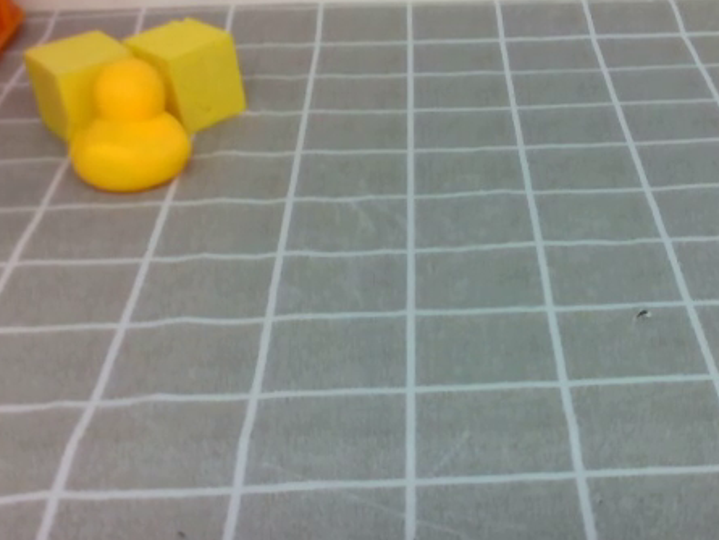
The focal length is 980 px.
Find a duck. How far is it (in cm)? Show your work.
Position in the image: (133, 147)
Endpoints: (96, 78), (148, 187)
Apparent size = √((148 - 96)² + (187 - 78)²) = 121 px
Physical size ≈ 4.8 cm
Distance from the camera = focal length × physical size / apparent size = 980 × 4.8 / 121 = 38.9 cm
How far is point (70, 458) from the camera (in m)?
0.295
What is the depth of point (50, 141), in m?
0.443
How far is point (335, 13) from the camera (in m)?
0.556
